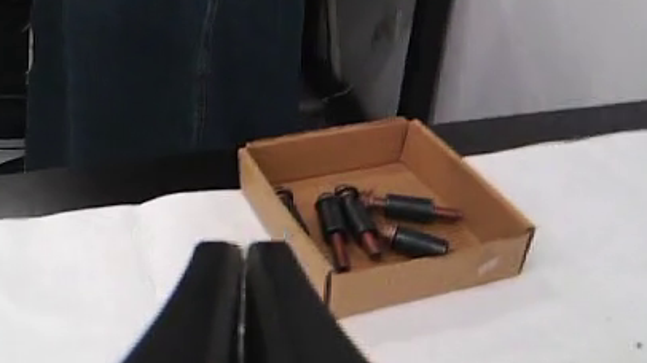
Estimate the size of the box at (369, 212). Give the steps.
Physical size ≈ 16.1 cm
Opposite edges: (272, 237), (489, 183)
Size in the image = √((489 − 272)² + (237 − 183)²) = 224 px
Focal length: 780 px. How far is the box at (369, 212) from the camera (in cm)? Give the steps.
Depth = focal length × physical size ÷ size in the image = 780 × 16.1 ÷ 224 = 56.1 cm
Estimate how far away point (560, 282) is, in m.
0.533
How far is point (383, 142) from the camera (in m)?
0.645
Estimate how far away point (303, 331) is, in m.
0.088
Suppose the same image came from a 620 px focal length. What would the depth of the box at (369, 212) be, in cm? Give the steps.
Depth = focal length × physical size ÷ size in the image = 620 × 16.1 ÷ 224 = 44.6 cm
